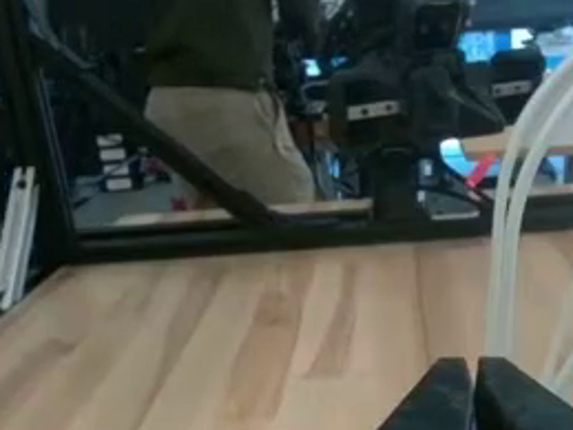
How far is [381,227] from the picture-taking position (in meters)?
0.75

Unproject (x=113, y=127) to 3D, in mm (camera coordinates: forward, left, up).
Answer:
(769, 167, 86)

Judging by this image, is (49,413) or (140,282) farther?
(140,282)

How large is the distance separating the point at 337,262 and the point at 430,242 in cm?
10.4

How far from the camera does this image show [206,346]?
0.57m

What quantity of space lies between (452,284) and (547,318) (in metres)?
0.11

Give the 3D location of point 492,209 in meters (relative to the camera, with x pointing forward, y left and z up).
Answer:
(0.736, -0.217, 0.007)

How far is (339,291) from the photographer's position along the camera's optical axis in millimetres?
644

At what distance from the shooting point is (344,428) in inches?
16.82

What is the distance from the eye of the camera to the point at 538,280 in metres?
0.60

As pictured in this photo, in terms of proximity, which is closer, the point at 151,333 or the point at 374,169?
the point at 151,333

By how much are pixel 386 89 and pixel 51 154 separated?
37.0 centimetres

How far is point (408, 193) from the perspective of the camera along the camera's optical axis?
74.3cm

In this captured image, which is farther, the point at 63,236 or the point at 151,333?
the point at 63,236

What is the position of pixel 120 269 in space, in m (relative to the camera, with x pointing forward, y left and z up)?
(0.781, 0.166, -0.057)

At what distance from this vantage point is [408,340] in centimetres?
52.6

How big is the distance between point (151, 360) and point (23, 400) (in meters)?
0.09

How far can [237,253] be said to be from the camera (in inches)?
30.72

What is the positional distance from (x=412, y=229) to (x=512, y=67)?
0.708ft

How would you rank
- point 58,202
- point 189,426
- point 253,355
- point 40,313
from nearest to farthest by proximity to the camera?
1. point 189,426
2. point 253,355
3. point 40,313
4. point 58,202

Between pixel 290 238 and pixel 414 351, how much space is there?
281 mm

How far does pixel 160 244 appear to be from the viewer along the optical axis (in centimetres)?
79.2

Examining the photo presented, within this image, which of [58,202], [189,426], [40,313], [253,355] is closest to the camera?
[189,426]
